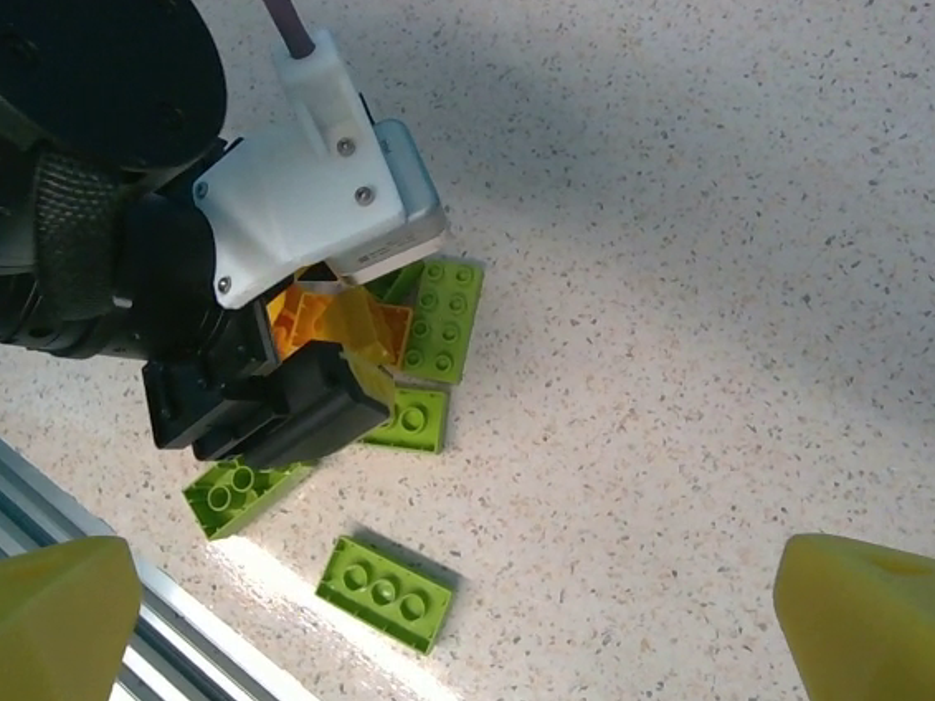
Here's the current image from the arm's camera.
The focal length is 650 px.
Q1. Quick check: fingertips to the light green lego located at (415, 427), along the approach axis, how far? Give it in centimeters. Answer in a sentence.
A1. The approach-axis offset between the TCP and the light green lego located at (415, 427) is 20.7 cm.

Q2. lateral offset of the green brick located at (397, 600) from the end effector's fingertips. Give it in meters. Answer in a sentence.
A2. Relative to the jaws, the side-to-side position of the green brick located at (397, 600) is 0.025 m left.

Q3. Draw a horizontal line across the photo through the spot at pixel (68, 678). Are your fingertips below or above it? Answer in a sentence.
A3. The fingertips appear above the spot at pixel (68, 678) in the photo.

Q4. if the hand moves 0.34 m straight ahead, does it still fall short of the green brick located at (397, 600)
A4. No.

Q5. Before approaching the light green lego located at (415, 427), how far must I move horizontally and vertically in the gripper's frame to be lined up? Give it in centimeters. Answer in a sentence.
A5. The in-plane displacement from the gripper axis to the light green lego located at (415, 427) amounts to 1.8 cm left and 12.1 cm down.

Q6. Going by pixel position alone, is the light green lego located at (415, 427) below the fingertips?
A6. No.

